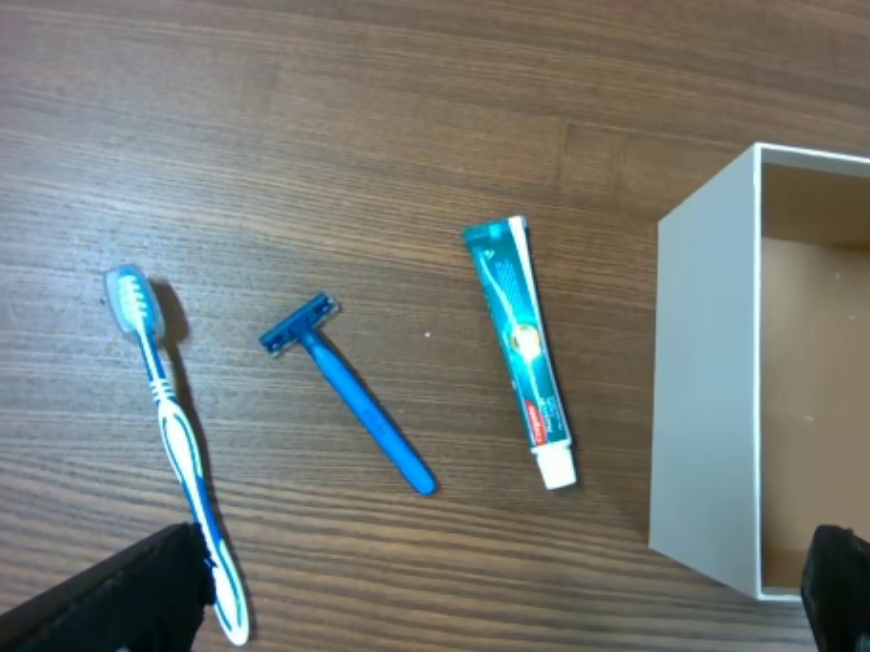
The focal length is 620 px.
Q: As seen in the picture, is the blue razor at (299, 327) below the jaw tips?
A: No.
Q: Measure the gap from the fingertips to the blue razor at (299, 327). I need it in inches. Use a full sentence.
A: The blue razor at (299, 327) lies roughly 9.4 in from the fingertips.
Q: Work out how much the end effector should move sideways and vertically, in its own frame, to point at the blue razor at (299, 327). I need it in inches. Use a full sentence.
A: To center the blue razor at (299, 327) on the tool axis, the gripper moves 4.1 in left and 2.3 in down.
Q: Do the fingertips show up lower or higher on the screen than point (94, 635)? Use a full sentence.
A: The fingertips are higher in the frame.
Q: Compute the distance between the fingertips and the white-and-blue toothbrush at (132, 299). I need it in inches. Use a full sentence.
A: The distance from the fingertips to the white-and-blue toothbrush is 10.3 in.
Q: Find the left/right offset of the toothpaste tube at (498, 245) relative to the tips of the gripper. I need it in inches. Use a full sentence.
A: The lateral move that lines the hand up with the toothpaste tube is 0.2 in left.
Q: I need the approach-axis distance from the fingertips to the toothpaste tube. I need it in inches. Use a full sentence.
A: Projected onto the approach axis, the distance from the fingertips to the toothpaste tube comes to 9.8 in.
